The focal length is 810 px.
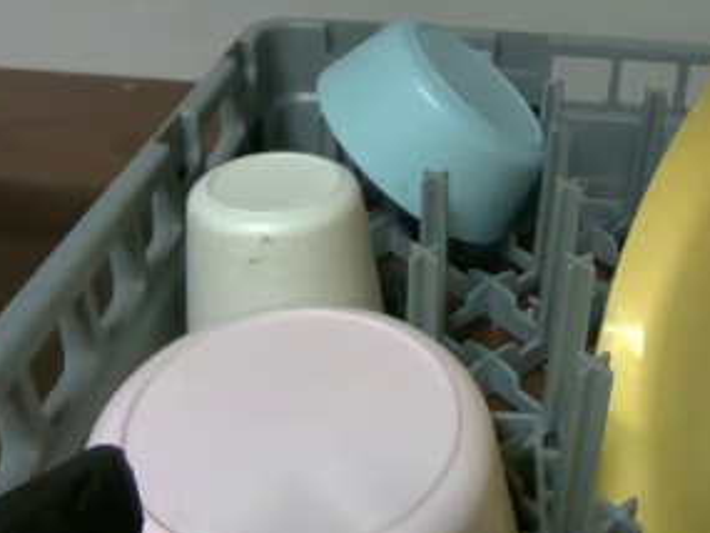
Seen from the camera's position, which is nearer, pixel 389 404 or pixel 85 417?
pixel 389 404

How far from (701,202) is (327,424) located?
0.528 feet

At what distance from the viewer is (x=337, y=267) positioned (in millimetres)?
274

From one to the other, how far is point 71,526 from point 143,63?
59.0 cm

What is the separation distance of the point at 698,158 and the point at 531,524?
141mm

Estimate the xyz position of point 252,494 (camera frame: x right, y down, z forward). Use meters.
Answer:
(-0.021, 0.051, 0.192)

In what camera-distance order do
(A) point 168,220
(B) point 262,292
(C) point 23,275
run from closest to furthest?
(B) point 262,292
(A) point 168,220
(C) point 23,275

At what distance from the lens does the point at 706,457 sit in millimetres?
246

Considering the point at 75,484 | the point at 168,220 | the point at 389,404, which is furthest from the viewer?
the point at 168,220

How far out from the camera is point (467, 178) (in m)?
0.348

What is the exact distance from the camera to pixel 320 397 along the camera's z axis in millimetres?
215

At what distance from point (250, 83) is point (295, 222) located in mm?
182

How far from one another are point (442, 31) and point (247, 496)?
0.270 m

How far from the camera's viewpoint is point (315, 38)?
452 millimetres

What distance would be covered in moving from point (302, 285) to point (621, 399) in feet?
0.402

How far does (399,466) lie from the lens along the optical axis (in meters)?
0.195

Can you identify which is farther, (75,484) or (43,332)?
(43,332)

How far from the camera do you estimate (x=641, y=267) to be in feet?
0.964

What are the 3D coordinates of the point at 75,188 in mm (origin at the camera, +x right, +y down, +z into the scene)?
(-154, -45, 496)

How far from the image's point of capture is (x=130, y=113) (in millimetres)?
589

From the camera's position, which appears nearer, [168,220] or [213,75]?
[168,220]

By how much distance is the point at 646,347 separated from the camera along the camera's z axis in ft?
0.954

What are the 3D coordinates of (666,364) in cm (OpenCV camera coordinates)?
(11.3, 3.7, 28.2)
